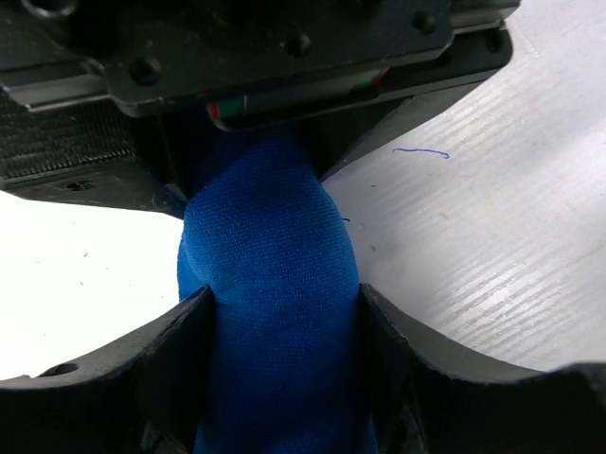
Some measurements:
depth from camera for the blue towel at column 270, row 284
I need it in meters. -> 0.109
depth from camera for the spot at column 134, row 245
I need it in meters. -> 0.191
depth from camera for the spot at column 558, row 253
I need it in meters. -> 0.145
depth from camera for the spot at column 585, row 178
I need it in meters. -> 0.145
depth from camera for the spot at column 262, row 151
I need it in meters. -> 0.110
depth from camera for the spot at column 268, row 179
I need it in meters. -> 0.110
From where this photo was taken, how far away is the spot at column 514, row 356 (meters)? -> 0.146
depth from camera for the spot at column 379, row 262
I need it in meters. -> 0.161
